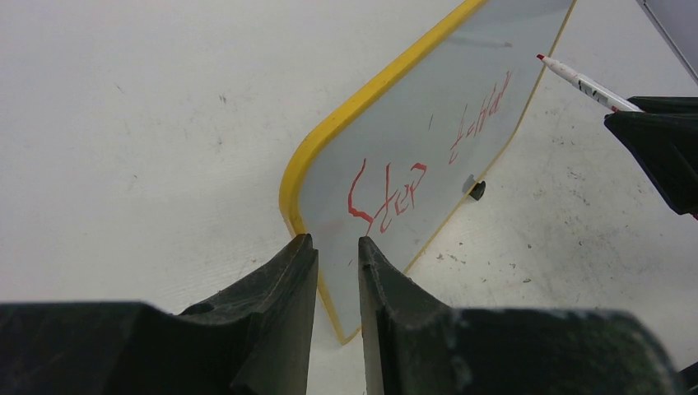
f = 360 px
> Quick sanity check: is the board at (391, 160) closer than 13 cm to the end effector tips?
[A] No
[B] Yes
B
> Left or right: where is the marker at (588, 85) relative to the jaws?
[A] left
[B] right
B
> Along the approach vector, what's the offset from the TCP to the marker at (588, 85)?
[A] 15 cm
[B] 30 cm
A
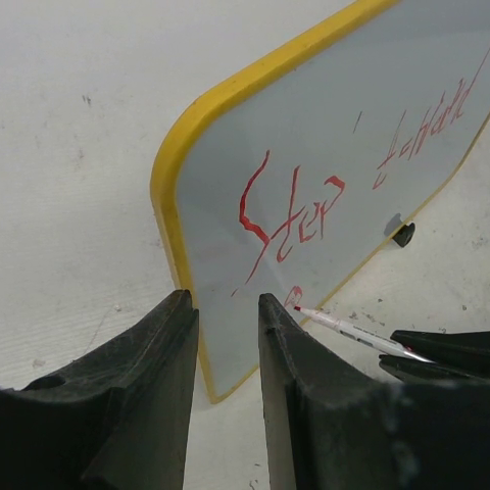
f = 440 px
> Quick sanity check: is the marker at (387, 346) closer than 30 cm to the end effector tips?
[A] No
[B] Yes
B
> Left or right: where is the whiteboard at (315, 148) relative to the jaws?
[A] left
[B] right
B
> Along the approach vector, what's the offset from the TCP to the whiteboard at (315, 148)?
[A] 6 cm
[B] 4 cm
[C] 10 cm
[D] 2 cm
A
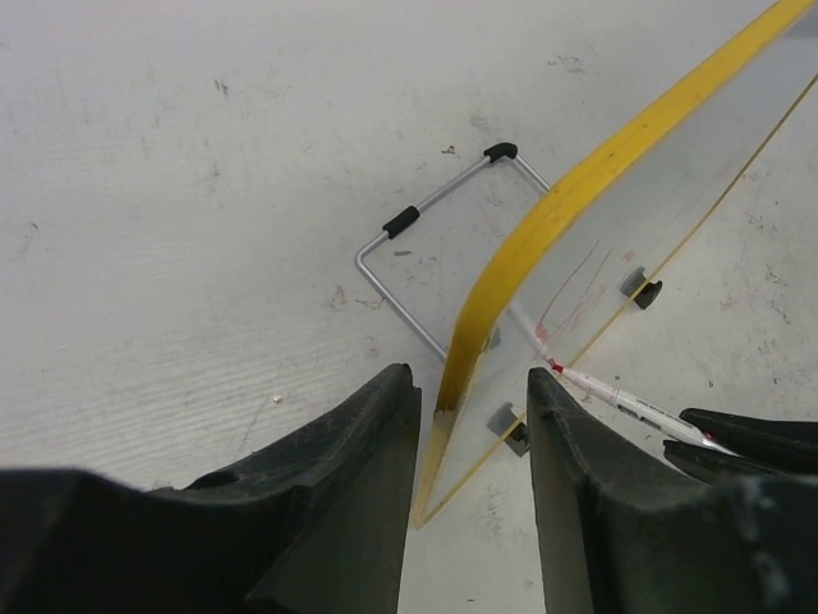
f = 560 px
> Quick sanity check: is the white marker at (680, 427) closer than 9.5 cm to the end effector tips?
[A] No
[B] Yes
A
